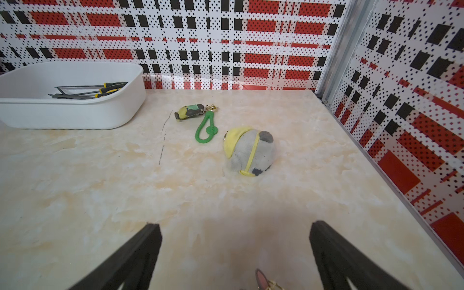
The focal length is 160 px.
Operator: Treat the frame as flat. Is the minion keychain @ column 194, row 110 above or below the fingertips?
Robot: above
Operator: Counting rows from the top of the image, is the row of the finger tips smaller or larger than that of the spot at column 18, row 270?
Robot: smaller
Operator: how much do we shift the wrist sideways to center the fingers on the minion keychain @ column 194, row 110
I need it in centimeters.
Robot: 8.1 cm left
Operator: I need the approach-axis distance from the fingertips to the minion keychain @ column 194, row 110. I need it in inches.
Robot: ~10.1 in
